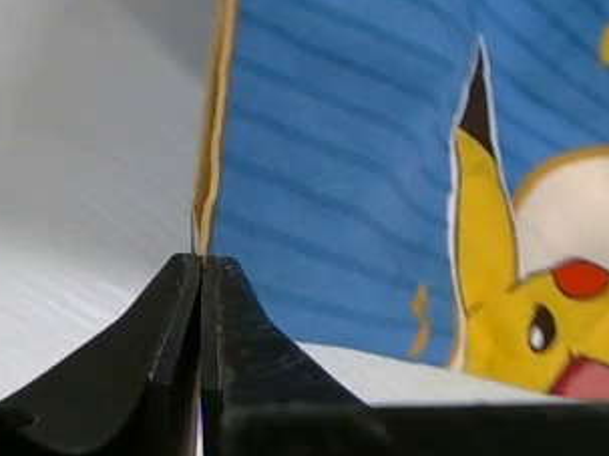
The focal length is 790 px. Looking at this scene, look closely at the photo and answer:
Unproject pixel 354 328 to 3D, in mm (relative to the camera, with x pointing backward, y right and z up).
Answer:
(-210, 13, -26)

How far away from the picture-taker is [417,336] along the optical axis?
0.229 meters

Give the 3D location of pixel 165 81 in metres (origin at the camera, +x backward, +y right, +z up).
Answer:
(-0.267, -0.048, 0.051)

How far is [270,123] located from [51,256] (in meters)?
0.110

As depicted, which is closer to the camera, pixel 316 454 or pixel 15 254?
pixel 316 454

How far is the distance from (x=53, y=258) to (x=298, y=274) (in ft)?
0.349

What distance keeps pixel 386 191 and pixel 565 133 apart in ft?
0.365

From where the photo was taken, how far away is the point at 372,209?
211mm

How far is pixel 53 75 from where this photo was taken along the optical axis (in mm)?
252

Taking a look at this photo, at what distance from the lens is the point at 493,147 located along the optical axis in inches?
10.78

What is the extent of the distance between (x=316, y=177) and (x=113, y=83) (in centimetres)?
9.8

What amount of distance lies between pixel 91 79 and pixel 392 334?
0.129 meters

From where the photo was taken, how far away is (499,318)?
292mm

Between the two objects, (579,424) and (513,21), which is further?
(513,21)

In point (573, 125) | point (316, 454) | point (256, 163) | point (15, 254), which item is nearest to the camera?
point (316, 454)

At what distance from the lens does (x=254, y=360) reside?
0.092m

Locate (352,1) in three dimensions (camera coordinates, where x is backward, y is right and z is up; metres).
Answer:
(-0.203, 0.012, 0.059)

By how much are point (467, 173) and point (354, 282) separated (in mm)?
74

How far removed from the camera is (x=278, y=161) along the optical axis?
0.193 meters

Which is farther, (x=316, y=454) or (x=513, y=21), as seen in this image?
(x=513, y=21)

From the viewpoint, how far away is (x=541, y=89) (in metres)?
0.279

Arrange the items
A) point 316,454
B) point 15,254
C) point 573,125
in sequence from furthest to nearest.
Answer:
point 573,125
point 15,254
point 316,454

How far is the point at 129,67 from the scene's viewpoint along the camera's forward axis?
261 millimetres
